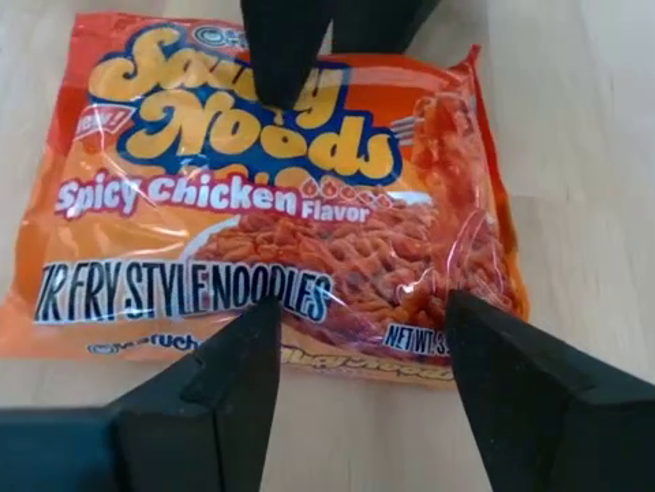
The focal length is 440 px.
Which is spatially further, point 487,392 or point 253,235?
point 253,235

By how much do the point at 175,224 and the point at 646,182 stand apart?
0.17m

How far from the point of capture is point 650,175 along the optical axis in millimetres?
168

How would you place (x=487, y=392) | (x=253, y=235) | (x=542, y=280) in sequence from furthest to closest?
(x=542, y=280) → (x=253, y=235) → (x=487, y=392)

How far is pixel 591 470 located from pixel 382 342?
5.5 centimetres

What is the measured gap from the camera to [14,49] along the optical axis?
146mm

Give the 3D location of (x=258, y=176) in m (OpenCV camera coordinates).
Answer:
(-0.018, -0.018, 0.116)

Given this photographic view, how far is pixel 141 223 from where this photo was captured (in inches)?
4.28

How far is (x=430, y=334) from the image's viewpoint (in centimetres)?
11.1

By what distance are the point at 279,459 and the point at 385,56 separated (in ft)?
0.39

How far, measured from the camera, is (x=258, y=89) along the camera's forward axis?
12.3cm

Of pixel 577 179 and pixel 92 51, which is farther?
pixel 577 179

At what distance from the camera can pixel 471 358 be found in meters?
0.09

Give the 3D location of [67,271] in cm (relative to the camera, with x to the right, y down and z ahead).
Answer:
(-6.4, 0.6, 10.7)

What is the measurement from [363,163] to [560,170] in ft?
0.28

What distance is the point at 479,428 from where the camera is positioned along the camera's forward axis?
0.09m

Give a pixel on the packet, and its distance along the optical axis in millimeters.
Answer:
(261, 217), 111 millimeters

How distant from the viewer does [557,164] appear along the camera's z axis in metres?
0.16
